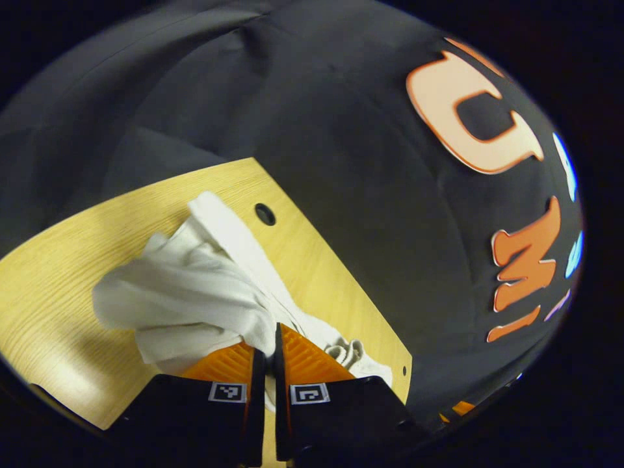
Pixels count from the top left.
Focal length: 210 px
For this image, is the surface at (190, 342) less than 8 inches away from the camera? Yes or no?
yes
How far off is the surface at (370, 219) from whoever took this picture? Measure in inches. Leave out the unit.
18.6
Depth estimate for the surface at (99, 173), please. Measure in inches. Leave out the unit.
10.0
